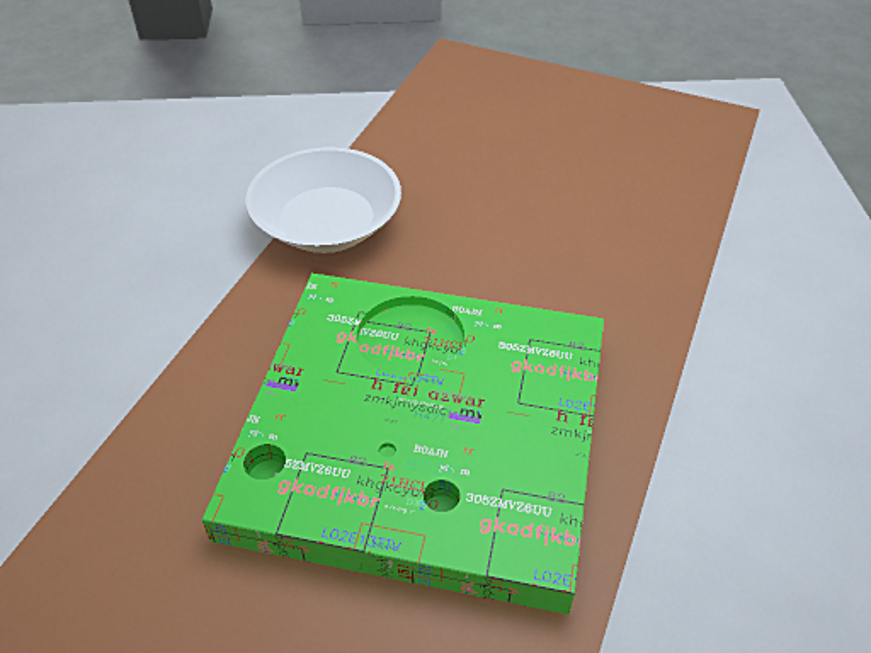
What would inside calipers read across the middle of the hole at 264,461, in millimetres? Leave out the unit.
19

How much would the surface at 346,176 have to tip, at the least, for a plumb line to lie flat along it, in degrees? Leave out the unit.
40

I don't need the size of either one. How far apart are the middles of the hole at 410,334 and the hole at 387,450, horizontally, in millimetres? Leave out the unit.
70

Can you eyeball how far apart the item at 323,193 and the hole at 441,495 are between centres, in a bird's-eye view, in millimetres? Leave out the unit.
210

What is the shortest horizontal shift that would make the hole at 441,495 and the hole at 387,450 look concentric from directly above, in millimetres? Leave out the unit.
34

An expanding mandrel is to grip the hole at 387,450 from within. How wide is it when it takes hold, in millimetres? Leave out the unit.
8

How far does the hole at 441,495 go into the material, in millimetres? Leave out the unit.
13

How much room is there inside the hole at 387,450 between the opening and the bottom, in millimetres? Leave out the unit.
3

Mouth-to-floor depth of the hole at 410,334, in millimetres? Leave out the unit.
7

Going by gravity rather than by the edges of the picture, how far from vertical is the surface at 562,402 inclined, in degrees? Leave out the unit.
90

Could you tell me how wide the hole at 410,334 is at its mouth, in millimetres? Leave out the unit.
54

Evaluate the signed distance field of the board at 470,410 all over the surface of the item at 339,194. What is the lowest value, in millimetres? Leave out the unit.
18

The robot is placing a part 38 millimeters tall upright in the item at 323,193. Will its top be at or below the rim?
no

